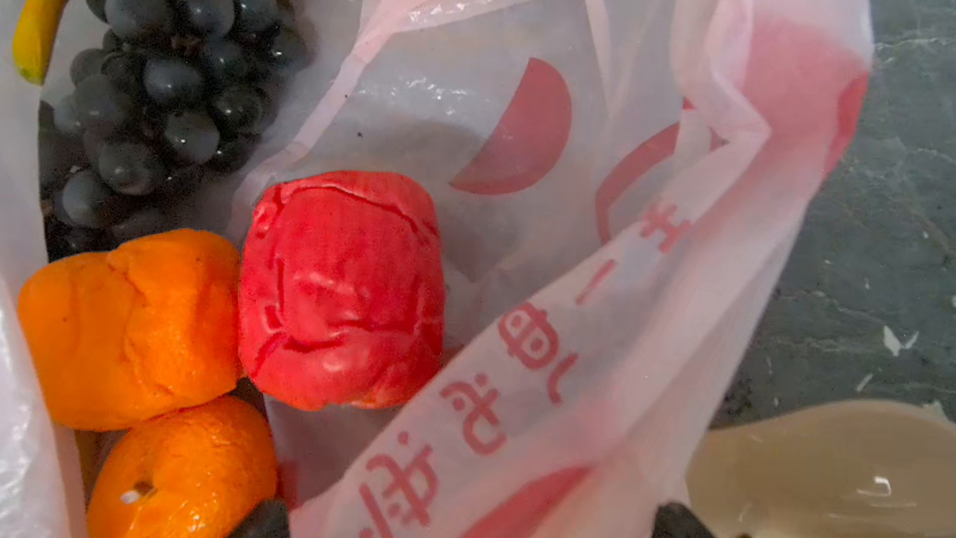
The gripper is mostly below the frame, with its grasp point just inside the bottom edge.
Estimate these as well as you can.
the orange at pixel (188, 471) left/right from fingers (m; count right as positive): -0.074
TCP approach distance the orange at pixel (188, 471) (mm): 34
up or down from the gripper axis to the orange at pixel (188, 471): down
